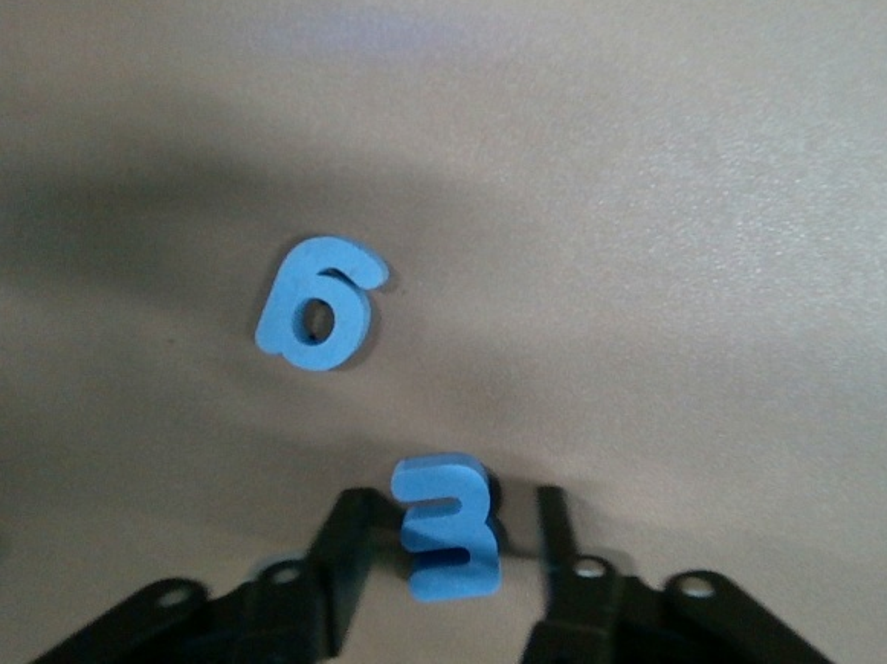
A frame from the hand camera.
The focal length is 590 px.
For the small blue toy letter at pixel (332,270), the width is 0.9 inches.
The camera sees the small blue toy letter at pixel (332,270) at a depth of 5.5 inches.
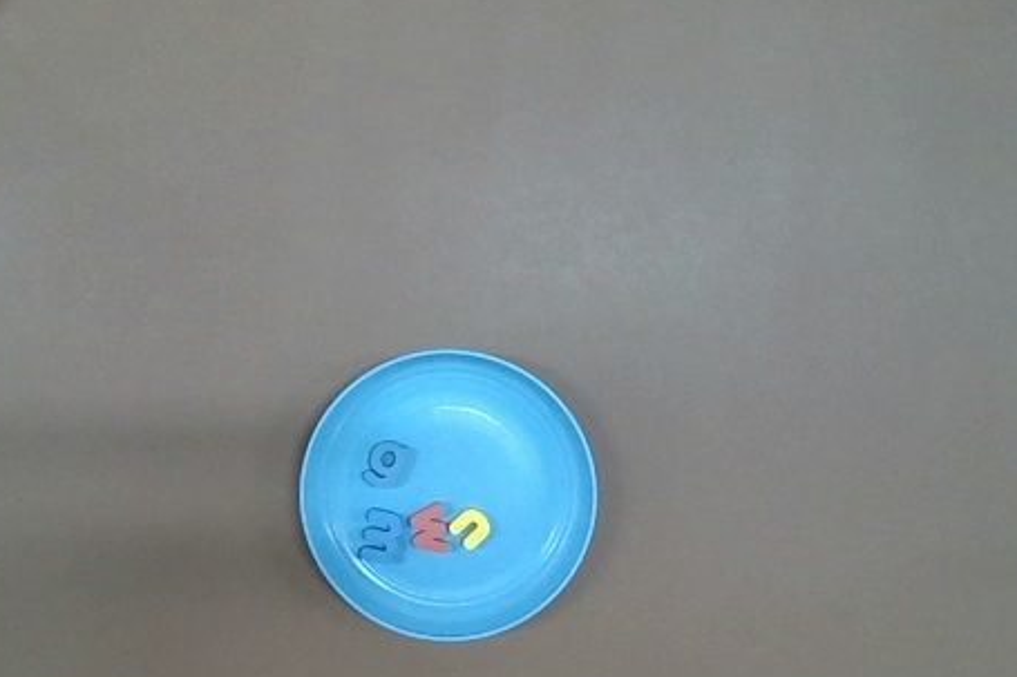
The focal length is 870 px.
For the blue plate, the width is 7.7 inches.
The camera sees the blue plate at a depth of 23.2 inches.
